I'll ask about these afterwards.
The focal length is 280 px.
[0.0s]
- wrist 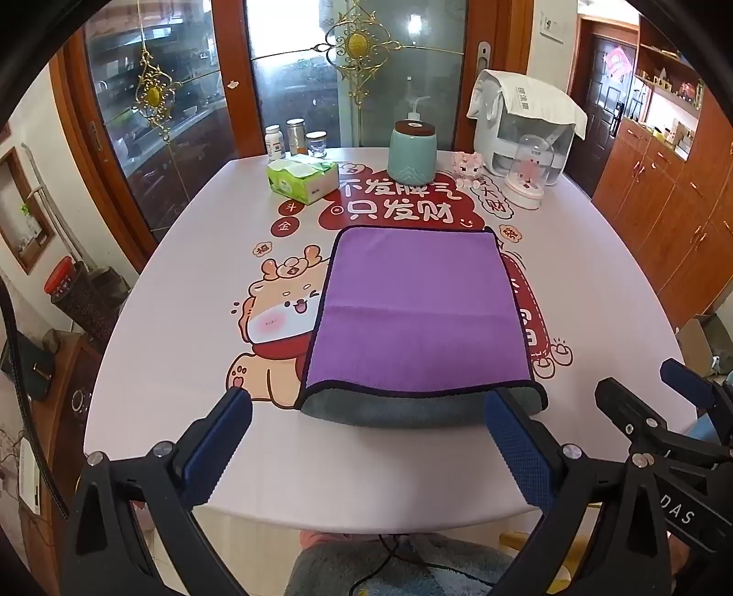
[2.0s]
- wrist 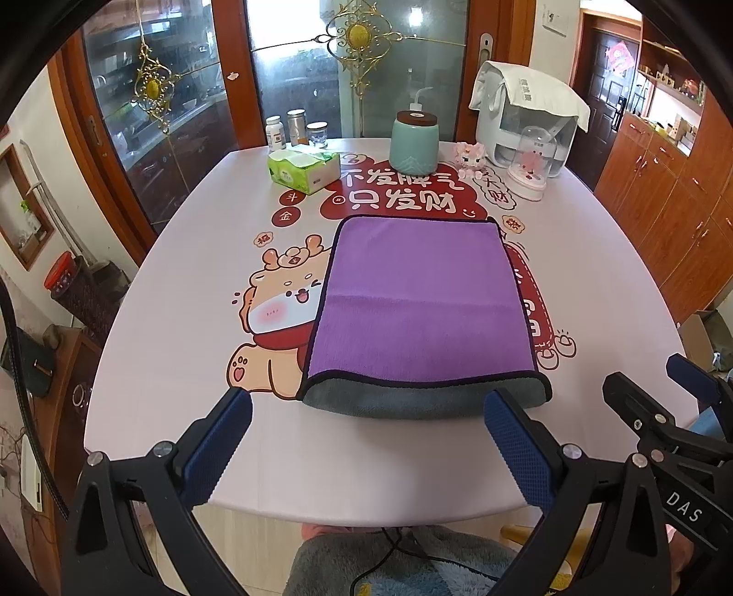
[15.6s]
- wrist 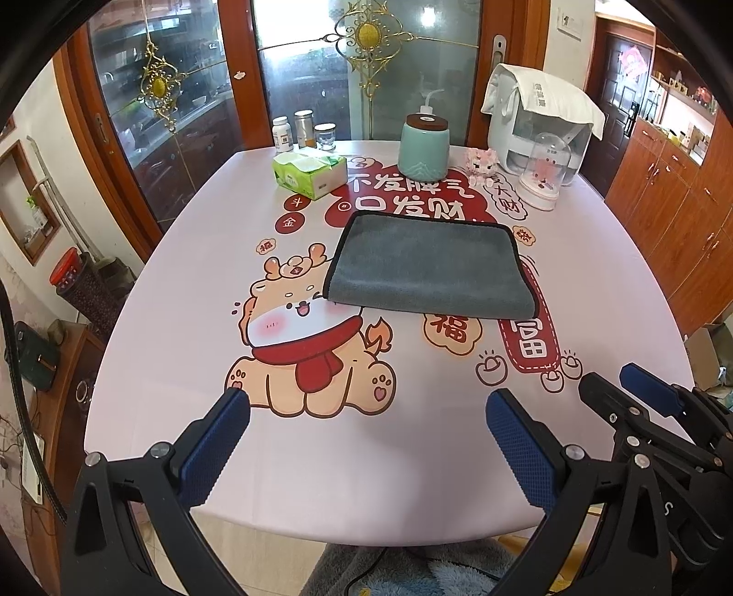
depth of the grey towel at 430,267 Approx. 16.0 inches.
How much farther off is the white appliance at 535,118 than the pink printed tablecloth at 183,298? Approx. 2.4 inches.
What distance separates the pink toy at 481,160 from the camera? Approx. 20.4 inches.
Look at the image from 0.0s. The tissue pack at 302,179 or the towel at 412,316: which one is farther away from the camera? The tissue pack.
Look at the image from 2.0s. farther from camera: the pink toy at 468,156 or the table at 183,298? The pink toy.
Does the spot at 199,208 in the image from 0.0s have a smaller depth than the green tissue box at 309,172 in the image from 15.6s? No.
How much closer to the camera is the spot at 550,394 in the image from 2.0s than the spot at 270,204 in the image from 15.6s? 10.2 inches.
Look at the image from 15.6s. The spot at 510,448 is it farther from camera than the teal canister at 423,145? No.
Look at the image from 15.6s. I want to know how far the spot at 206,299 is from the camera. Approx. 15.6 inches.
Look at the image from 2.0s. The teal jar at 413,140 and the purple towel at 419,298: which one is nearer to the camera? The purple towel.
